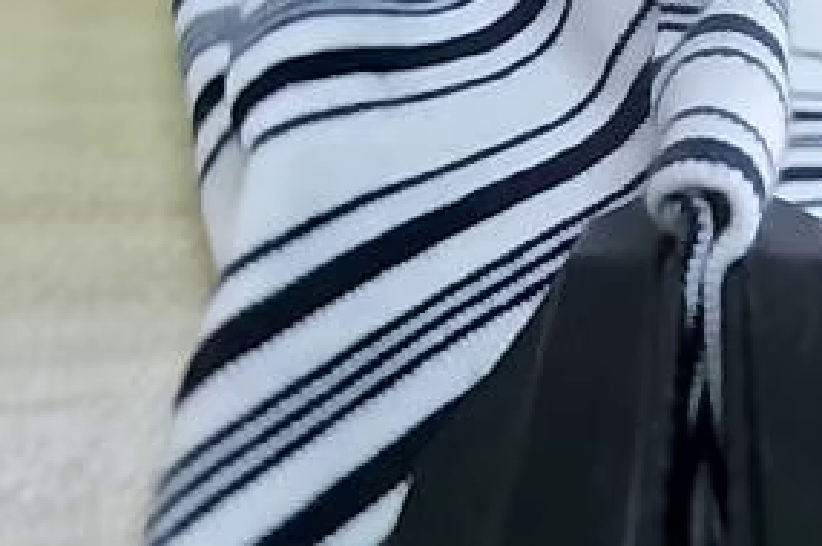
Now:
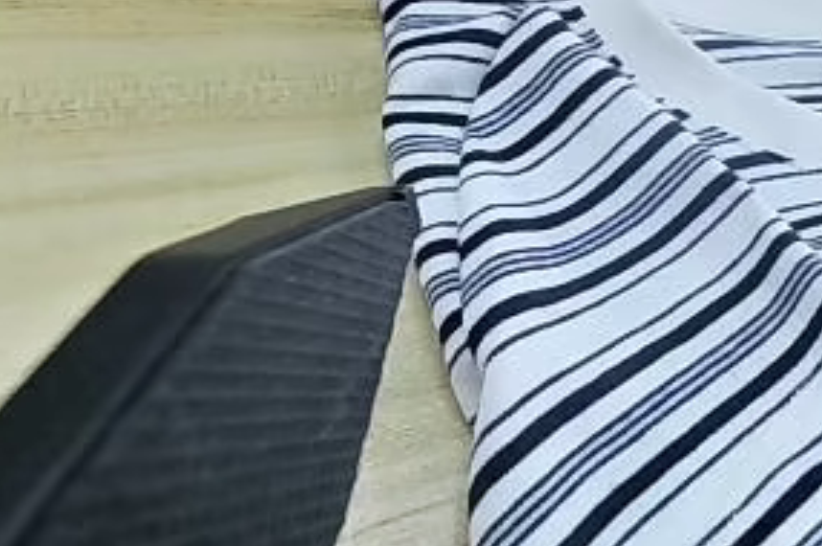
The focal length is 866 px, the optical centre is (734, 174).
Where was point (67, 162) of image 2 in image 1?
out of view
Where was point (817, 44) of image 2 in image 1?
out of view
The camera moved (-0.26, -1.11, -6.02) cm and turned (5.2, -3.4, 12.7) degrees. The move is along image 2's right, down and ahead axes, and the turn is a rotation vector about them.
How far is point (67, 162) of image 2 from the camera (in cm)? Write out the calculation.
In image 1: out of view, so can't triangulate
Depth by eye ~ 16.4 cm
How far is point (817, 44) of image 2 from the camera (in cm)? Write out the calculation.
In image 1: out of view, so can't triangulate
Depth by eye ~ 25.7 cm
